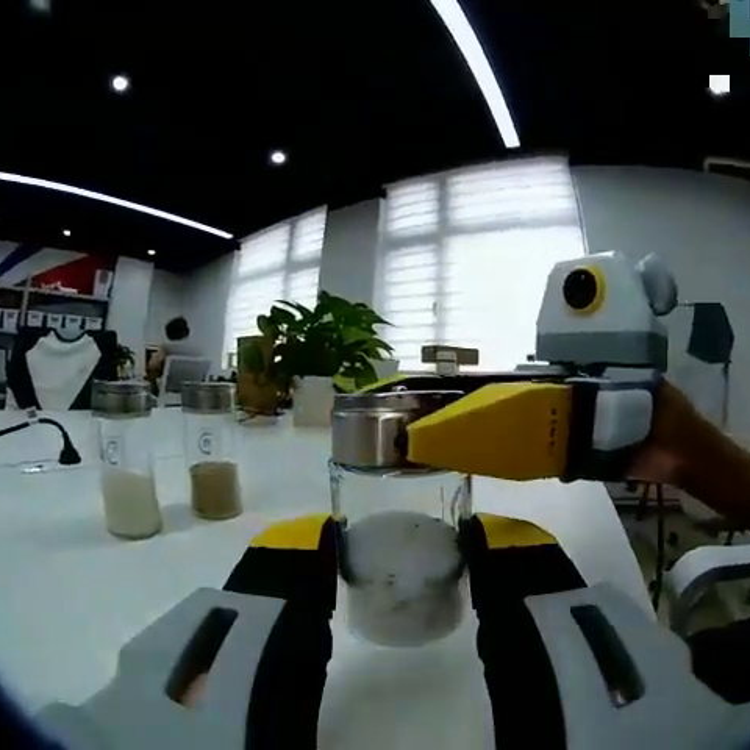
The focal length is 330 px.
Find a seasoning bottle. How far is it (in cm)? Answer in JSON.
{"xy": [210, 449], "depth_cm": 24.1}
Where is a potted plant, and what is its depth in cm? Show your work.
Location: (327, 342)
Edges: (278, 385), (365, 304)
Size in the image = √((365 − 278)² + (385 − 304)²) = 119 px
True size ≈ 32.1 cm
Depth = focal length × true size / size in the image = 330 × 32.1 / 119 = 89.0 cm
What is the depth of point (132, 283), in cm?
345.1
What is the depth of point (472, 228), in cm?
236.1
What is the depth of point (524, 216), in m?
2.170
